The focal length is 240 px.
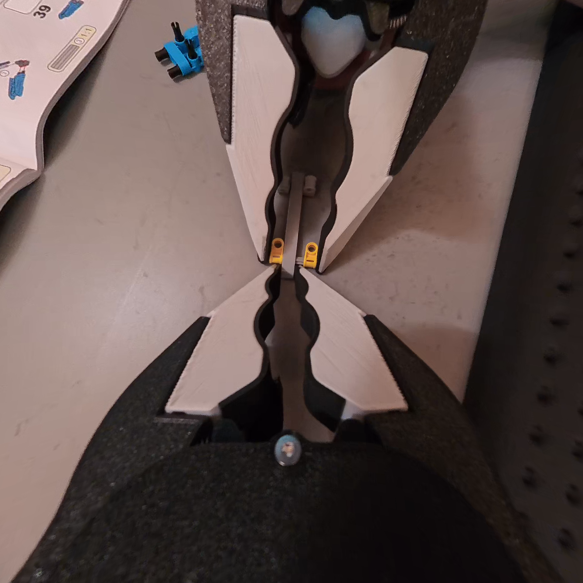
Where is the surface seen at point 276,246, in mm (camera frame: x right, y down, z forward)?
(-10, -29, 155)

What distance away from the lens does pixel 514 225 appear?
0.163 m

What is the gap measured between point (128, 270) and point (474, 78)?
28.3 cm

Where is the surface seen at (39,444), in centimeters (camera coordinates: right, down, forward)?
(-13.7, 8.3, 13.3)

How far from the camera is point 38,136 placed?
148mm

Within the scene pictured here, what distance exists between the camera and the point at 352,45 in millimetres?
103

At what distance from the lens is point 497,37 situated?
192 millimetres

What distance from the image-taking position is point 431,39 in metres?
0.085

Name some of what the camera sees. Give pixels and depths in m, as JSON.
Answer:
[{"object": "black perforated mat", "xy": [552, 284], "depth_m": 0.143}, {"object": "open instruction booklet", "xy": [31, 94], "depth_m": 0.149}, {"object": "grey beam", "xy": [293, 217], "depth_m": 0.155}]

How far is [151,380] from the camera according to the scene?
7.0cm

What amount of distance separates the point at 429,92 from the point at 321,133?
0.303 feet

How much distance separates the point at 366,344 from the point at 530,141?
213 millimetres

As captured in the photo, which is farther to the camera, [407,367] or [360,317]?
[360,317]

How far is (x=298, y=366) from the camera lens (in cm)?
14.8

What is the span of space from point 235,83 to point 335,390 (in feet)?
0.390

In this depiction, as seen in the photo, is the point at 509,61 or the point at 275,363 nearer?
the point at 275,363

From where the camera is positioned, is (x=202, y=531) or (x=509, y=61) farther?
(x=509, y=61)

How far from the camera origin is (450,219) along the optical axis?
168 mm
